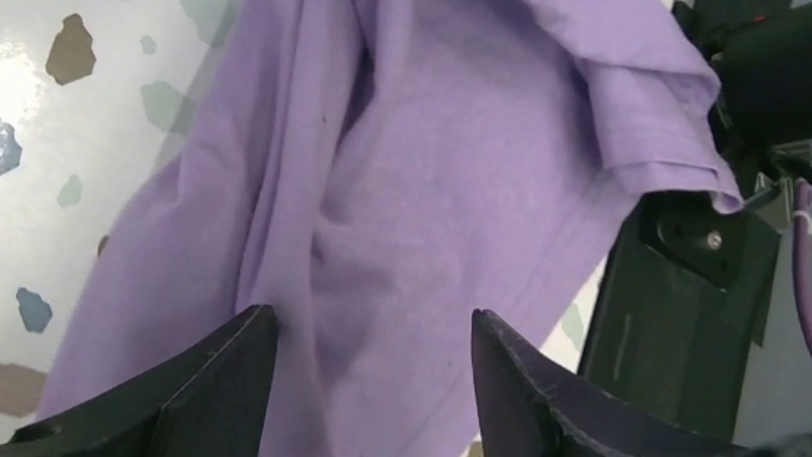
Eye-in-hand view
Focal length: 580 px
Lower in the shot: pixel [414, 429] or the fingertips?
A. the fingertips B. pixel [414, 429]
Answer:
B
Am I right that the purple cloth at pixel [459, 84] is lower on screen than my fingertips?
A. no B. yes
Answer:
A
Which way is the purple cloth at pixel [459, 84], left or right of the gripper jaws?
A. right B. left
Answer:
A
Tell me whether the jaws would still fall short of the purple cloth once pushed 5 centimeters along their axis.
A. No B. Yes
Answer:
B
